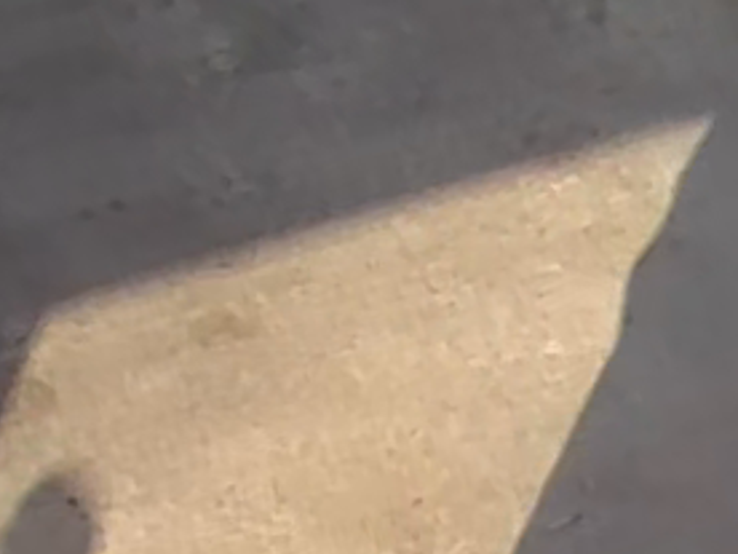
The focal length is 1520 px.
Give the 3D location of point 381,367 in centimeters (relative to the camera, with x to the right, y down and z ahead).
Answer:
(1.4, 10.2, 170.3)

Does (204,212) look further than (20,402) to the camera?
Yes

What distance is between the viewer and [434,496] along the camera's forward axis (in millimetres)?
1598

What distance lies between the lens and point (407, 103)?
198.1cm

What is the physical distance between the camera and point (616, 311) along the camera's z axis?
1.774 meters

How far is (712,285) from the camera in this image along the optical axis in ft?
5.993

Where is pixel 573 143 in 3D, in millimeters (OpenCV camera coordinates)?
(267, -175, 1968)

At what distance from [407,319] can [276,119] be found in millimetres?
362

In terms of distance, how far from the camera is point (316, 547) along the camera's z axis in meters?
1.550

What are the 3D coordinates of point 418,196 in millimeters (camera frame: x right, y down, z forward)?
(61, -99, 1866)

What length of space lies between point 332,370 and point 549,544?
31.5 centimetres

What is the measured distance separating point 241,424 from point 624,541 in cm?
42.6

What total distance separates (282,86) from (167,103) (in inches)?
6.00

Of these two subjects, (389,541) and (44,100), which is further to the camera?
(44,100)

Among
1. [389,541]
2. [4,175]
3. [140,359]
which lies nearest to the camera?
[389,541]

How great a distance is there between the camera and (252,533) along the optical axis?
61.47 inches

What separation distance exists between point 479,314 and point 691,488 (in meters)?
0.316

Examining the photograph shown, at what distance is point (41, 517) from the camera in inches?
61.62

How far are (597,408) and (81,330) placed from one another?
585 millimetres

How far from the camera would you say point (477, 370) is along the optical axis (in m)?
1.703

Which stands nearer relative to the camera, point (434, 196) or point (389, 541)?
point (389, 541)

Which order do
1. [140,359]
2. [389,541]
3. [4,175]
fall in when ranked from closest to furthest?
[389,541]
[140,359]
[4,175]

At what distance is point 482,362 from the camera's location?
1.710 metres
